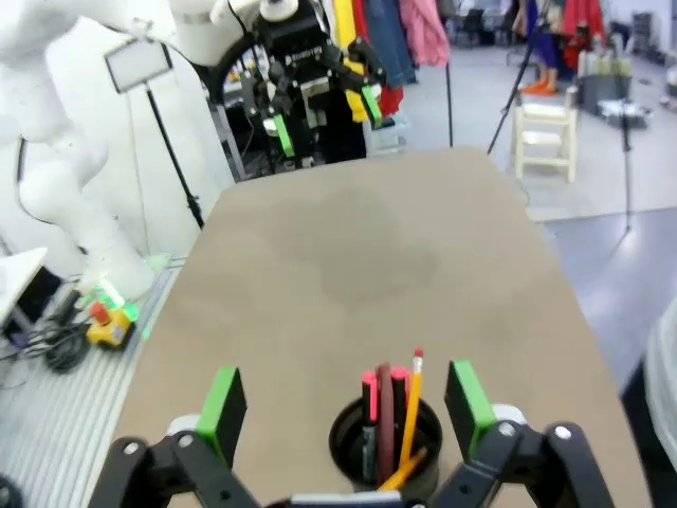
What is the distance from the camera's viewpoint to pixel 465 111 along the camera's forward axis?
3363 millimetres

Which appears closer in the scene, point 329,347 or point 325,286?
point 329,347

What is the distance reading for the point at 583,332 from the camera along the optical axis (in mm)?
386

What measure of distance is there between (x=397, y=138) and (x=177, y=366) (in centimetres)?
297.8

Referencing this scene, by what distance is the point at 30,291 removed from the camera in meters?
1.233

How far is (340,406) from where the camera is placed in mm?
392

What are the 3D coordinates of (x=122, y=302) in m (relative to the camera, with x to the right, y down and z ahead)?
(-0.499, 0.089, 0.788)

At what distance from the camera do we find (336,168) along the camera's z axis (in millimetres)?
829

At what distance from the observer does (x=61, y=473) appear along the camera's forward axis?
1.609ft

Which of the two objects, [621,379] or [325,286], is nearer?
[325,286]

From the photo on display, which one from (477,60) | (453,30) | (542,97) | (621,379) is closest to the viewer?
(621,379)

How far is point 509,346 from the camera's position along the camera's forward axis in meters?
0.401

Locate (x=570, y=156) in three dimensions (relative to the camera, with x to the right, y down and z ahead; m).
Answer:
(1.572, -0.729, 2.210)

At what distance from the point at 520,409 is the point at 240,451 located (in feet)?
0.969

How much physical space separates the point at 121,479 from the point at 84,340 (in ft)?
2.741

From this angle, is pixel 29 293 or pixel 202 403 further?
pixel 29 293

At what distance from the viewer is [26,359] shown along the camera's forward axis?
0.728m

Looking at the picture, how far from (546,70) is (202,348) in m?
4.425

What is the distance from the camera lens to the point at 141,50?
0.794 metres

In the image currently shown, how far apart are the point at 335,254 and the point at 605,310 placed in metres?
1.513

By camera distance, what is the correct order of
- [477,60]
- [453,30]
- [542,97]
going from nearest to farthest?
[542,97] → [477,60] → [453,30]

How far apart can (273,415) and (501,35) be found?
6.735 m

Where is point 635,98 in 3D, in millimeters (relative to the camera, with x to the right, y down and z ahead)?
(3459, -1921, 3223)
